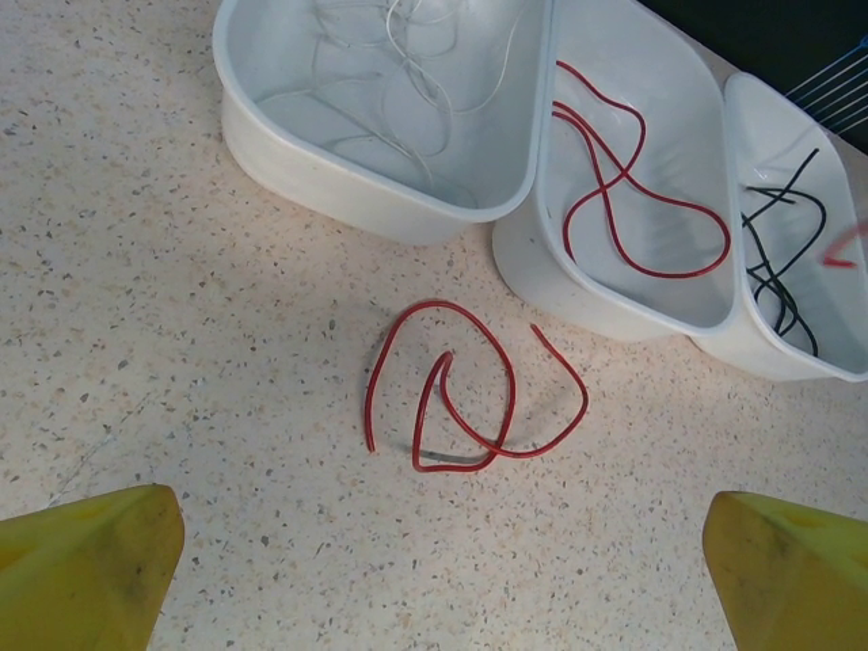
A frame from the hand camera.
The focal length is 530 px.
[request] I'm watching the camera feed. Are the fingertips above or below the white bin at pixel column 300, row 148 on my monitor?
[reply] below
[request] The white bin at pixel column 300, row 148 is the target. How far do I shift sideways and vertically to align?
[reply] left: 0.059 m, up: 0.039 m
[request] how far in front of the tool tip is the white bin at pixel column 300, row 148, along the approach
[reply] approx. 0.158 m
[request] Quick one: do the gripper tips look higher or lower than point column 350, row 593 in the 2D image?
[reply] higher
